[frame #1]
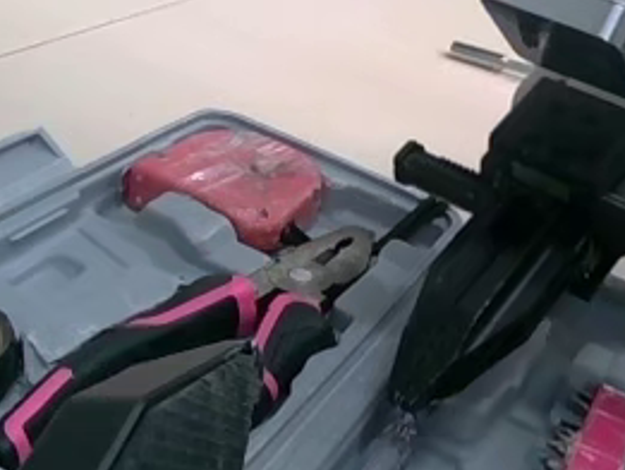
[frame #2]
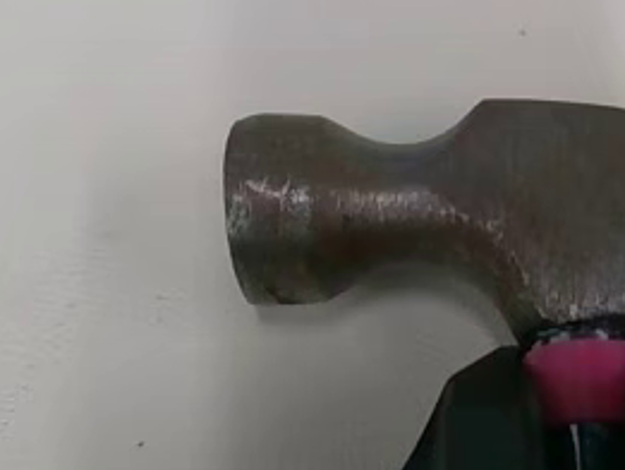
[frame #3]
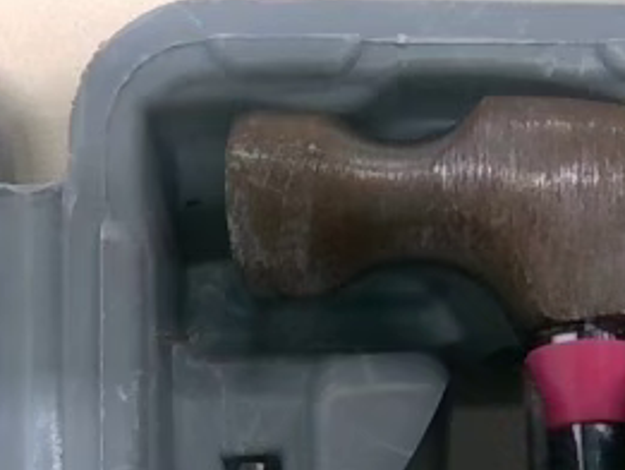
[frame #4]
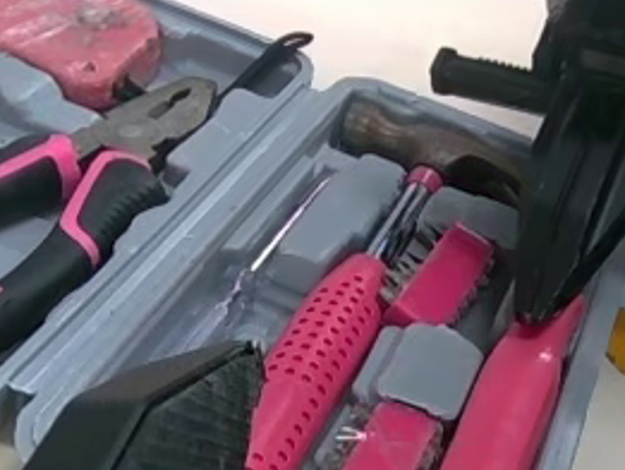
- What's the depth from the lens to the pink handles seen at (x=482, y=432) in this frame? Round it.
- 23 cm
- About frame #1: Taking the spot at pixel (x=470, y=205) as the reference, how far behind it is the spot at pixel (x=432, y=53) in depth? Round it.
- 25 cm
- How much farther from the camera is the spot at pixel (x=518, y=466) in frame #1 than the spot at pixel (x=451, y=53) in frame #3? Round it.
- 16 cm
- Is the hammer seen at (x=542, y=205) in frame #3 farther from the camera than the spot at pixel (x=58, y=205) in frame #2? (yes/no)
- no
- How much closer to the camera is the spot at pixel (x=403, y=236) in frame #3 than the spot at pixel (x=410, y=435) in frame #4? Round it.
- 14 cm
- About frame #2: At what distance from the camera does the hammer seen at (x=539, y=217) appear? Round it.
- 9 cm
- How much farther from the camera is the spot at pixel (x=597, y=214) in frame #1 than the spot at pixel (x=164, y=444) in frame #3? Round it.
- 17 cm
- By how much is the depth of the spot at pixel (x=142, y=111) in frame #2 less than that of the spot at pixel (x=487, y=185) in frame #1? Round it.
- 17 cm
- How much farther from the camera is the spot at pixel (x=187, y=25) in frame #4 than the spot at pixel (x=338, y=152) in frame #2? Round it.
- 27 cm
